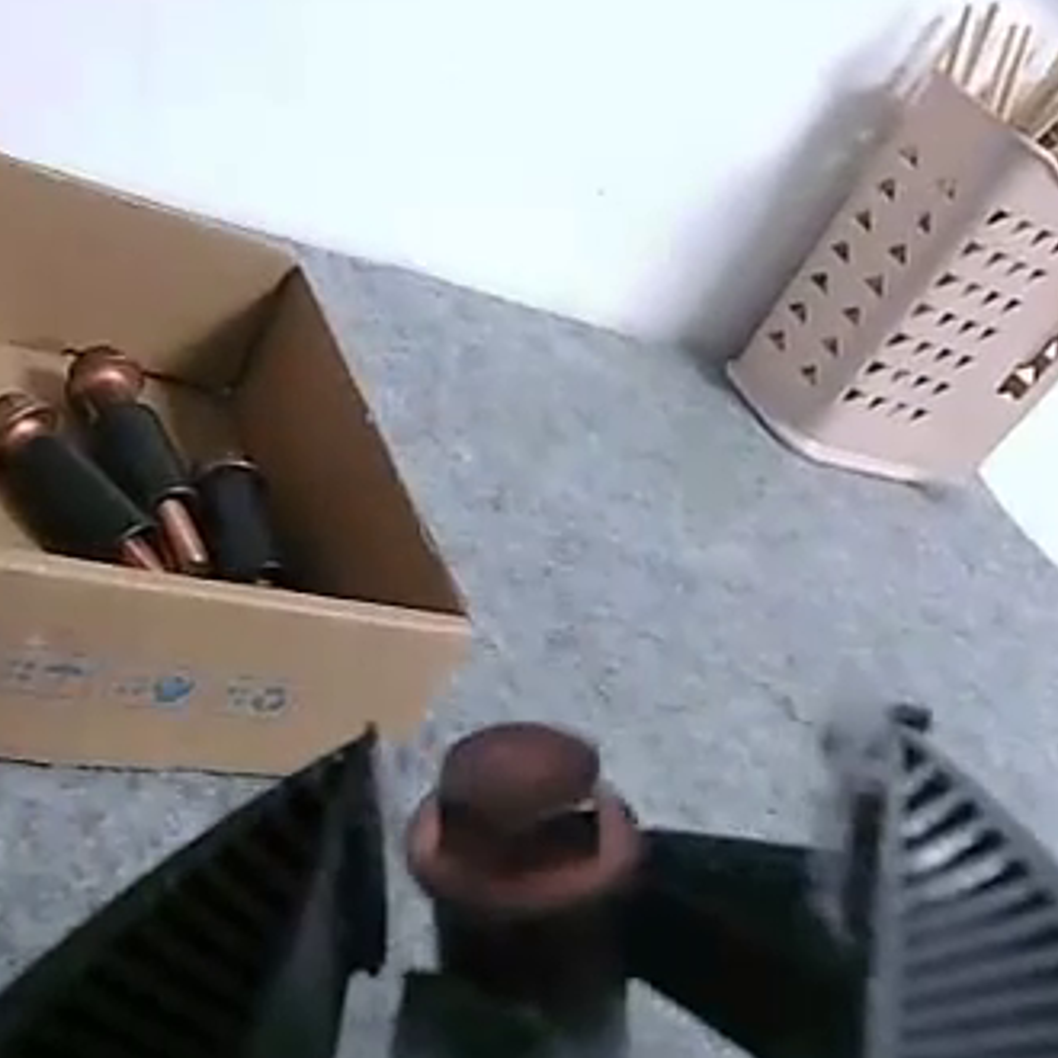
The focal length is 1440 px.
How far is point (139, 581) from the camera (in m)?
0.27
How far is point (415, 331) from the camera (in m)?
0.55
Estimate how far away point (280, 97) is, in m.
0.51
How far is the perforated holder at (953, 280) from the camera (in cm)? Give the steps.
Physical size ~ 16.3 cm
Edge pixels: (847, 465), (1055, 160)
Size in pixels = sqrt((1055 - 847)**2 + (465 - 160)**2) = 369 px
Distance = focal length * physical size / size in pixels = 1440 * 16.3 / 369 = 63.6 cm
